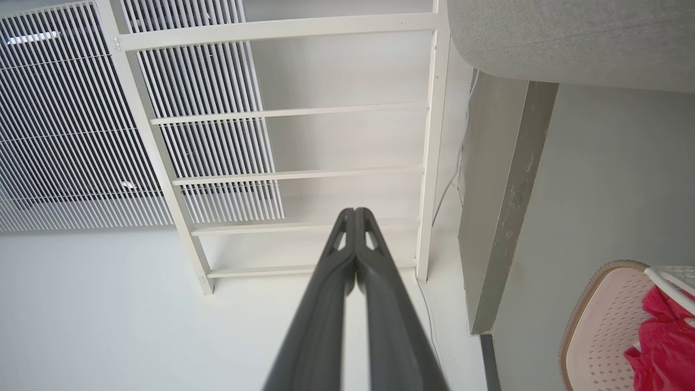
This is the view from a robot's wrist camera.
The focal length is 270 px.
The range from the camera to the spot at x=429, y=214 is 90.4 cm.
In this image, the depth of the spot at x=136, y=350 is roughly 103.3 cm.
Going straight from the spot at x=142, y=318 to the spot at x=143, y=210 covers 45.4 cm.
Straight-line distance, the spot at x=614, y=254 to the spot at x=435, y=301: 63.5 cm.
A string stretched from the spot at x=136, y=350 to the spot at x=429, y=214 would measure 126.9 cm.
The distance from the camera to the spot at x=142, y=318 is 107.4 cm.
